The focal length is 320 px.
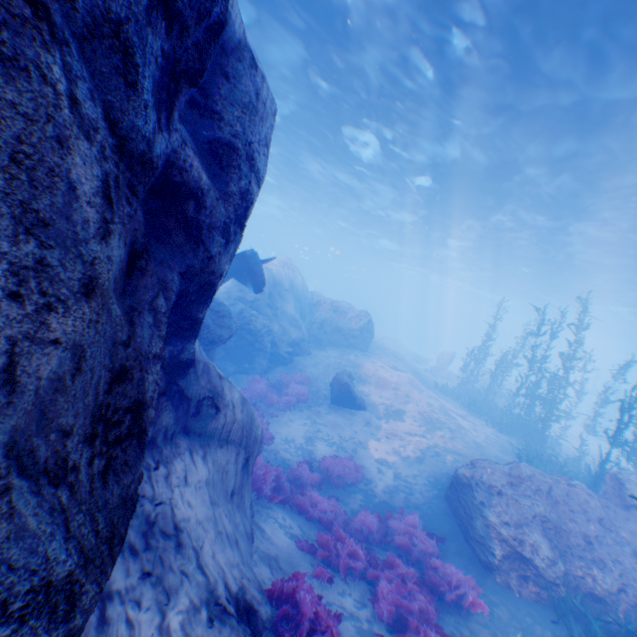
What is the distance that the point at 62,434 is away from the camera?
1.46m

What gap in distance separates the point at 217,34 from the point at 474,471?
36.8ft

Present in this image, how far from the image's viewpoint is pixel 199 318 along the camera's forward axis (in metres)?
4.69

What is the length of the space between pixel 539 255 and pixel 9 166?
3139cm

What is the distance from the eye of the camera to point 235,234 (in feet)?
14.0

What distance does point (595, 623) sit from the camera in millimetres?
6559

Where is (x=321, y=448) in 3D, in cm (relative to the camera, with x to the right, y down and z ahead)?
(13, 496, 1217)

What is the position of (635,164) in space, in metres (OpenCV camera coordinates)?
(12.63, -6.13, 12.69)

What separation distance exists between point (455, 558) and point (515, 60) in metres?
14.9

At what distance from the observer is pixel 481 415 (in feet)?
62.1

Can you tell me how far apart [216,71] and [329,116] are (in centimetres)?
1644

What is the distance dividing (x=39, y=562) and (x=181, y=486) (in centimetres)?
342

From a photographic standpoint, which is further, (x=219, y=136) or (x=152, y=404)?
(x=219, y=136)

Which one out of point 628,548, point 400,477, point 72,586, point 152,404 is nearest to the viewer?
point 72,586

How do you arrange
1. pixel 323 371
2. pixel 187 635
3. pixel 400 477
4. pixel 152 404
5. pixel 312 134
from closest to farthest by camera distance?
pixel 152 404 < pixel 187 635 < pixel 400 477 < pixel 323 371 < pixel 312 134

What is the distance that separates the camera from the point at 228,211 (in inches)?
149

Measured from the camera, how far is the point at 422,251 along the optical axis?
125 ft

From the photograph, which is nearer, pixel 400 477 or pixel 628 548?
pixel 628 548

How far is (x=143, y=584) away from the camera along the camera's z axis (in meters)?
3.08

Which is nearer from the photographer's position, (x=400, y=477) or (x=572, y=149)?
(x=400, y=477)

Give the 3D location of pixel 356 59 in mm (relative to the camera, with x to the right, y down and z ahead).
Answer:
(1516, -10258, 12602)

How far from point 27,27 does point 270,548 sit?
24.0 ft

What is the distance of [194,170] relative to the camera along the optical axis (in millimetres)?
2996
